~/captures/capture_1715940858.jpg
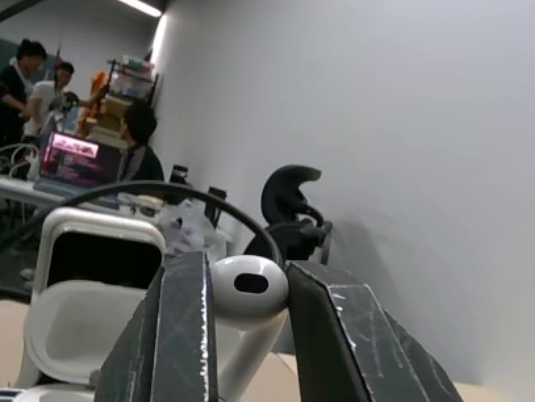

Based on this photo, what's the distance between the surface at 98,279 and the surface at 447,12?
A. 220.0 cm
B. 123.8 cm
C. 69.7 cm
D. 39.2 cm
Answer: B
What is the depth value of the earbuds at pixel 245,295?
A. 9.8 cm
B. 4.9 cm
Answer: A
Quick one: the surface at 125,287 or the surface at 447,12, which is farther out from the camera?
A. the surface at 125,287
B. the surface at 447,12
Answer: B
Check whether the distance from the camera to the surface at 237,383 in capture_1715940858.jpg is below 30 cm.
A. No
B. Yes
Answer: B
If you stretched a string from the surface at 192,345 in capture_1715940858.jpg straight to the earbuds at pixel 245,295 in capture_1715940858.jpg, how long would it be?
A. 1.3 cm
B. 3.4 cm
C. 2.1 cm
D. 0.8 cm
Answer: B
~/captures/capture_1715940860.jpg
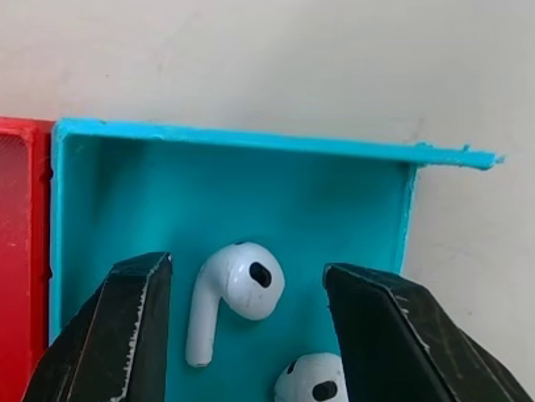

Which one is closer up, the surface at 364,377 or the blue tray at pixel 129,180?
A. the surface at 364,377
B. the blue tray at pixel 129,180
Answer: A
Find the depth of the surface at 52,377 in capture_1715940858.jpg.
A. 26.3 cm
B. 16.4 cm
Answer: B
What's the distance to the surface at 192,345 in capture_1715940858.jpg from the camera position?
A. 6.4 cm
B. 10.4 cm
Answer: A
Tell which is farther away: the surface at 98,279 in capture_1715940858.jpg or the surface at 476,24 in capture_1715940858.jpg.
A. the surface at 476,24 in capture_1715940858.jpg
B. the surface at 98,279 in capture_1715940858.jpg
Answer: A
